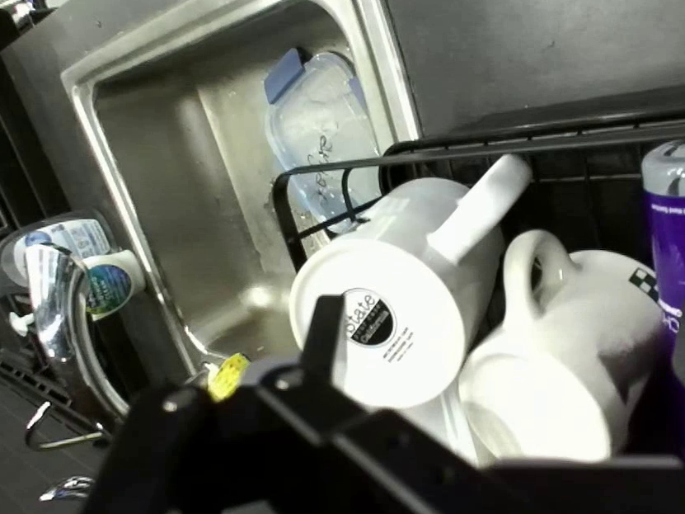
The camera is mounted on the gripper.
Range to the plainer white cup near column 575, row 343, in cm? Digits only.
25
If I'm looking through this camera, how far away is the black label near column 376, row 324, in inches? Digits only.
11
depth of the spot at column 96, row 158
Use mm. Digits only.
807
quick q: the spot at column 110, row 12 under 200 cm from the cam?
yes
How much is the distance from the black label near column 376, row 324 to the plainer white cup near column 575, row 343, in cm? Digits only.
9
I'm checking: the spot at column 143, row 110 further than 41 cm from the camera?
yes
